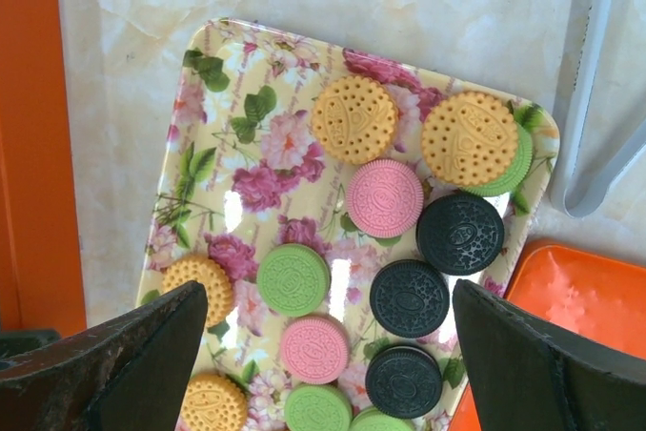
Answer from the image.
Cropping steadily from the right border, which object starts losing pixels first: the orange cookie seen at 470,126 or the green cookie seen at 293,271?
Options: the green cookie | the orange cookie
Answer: the orange cookie
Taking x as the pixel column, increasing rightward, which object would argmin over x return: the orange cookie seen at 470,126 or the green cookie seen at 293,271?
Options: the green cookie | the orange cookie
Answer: the green cookie
